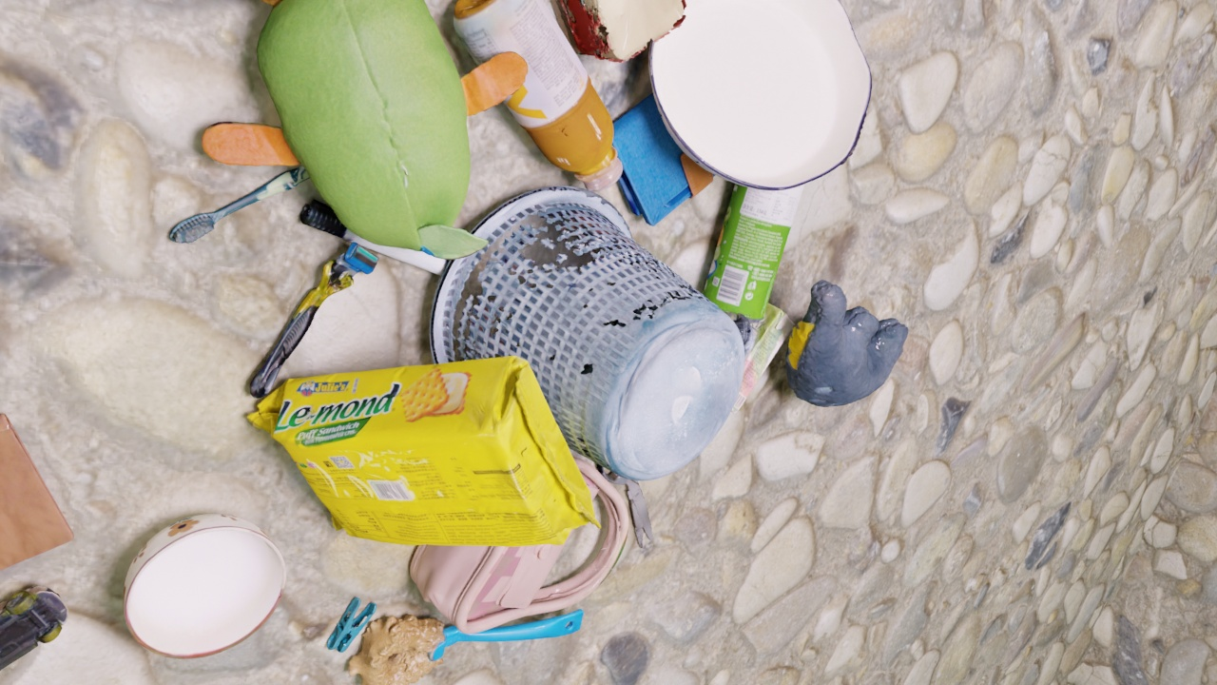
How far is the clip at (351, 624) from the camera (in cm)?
81.0
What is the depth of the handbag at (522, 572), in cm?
87.9
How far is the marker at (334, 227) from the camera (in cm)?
68.4
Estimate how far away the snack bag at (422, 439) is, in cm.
67.1
